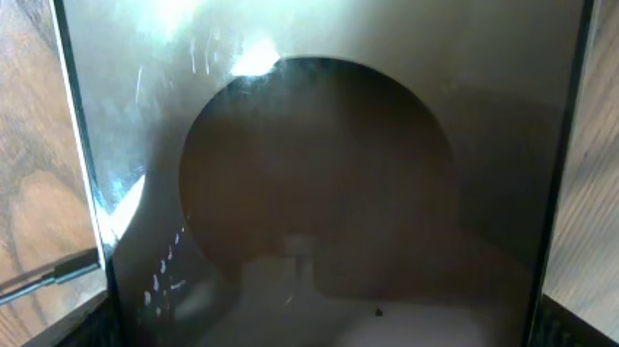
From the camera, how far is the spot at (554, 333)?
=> Approximately 8.4 cm
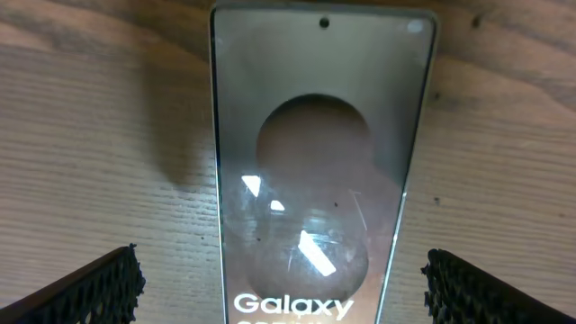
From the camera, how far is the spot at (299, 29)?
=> Approximately 10.3 cm
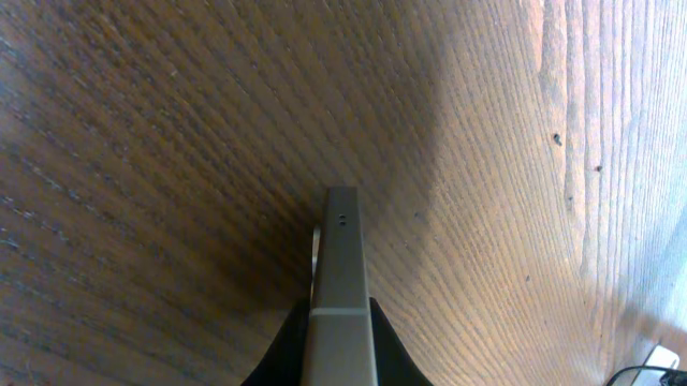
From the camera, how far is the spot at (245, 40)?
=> Approximately 7.2 cm
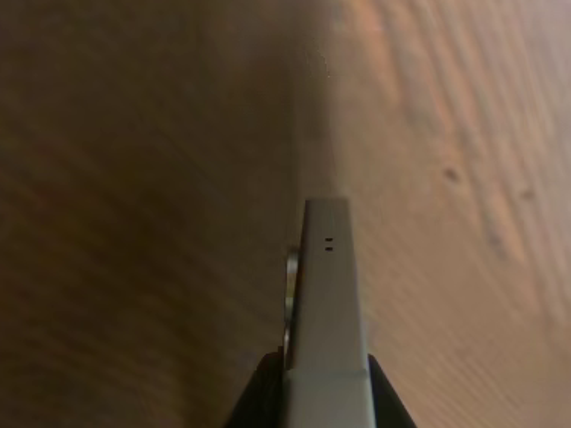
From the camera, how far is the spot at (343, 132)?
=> Approximately 13.9 cm
